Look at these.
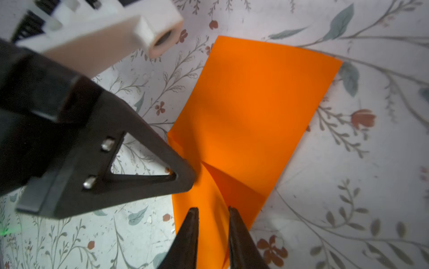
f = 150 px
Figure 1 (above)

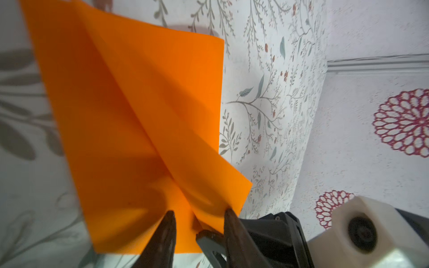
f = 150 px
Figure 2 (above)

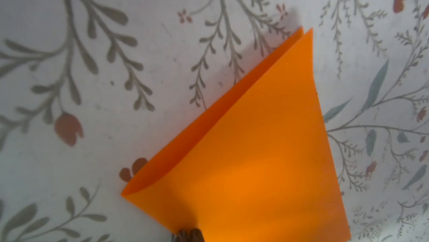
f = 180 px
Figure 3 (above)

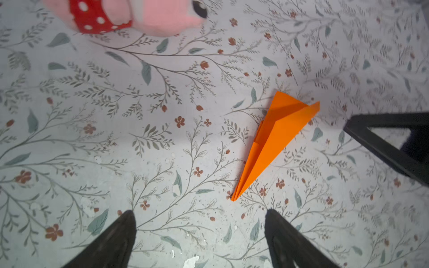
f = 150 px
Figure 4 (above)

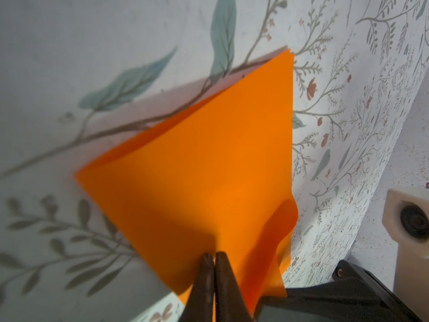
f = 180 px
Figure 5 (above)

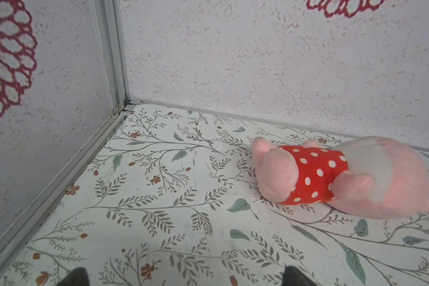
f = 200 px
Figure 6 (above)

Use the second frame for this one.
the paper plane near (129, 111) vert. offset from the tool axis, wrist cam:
64 millimeters up.
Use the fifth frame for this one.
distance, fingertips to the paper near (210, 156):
56 millimeters.
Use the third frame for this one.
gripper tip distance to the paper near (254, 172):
48 millimeters.
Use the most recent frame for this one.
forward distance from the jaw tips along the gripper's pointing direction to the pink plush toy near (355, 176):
102 millimeters.
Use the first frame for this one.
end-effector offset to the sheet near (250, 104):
31 millimeters to the right, 51 millimeters up, 53 millimeters forward.
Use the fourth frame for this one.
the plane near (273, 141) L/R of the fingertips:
Right.
